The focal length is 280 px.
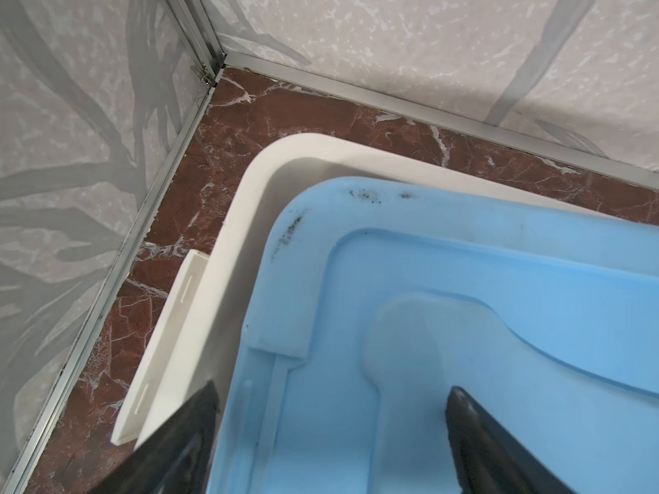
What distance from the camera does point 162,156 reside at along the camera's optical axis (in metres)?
0.39

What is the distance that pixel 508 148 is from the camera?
0.33m

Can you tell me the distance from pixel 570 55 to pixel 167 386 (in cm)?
39.5

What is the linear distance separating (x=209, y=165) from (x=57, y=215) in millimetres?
156

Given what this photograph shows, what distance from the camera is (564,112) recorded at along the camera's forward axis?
1.010 feet

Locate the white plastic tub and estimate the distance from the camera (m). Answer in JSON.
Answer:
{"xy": [236, 239], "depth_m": 0.134}

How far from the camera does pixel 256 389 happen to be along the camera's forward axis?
0.10 metres

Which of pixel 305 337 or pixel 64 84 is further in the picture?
pixel 64 84

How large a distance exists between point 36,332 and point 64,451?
0.387 feet

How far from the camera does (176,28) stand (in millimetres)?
343

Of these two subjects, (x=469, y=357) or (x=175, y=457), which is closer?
(x=175, y=457)

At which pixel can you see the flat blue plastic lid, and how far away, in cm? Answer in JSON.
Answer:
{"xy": [536, 342], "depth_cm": 10.4}

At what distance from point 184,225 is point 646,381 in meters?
0.36

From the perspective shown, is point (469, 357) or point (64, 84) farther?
point (64, 84)

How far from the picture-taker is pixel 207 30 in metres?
0.35

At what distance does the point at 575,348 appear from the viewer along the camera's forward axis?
0.342 feet

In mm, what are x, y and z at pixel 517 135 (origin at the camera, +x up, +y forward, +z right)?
(129, 343, 232)

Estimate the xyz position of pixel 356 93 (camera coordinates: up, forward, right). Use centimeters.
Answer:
(18.6, 35.9, 3.5)

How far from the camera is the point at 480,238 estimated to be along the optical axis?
0.11 m
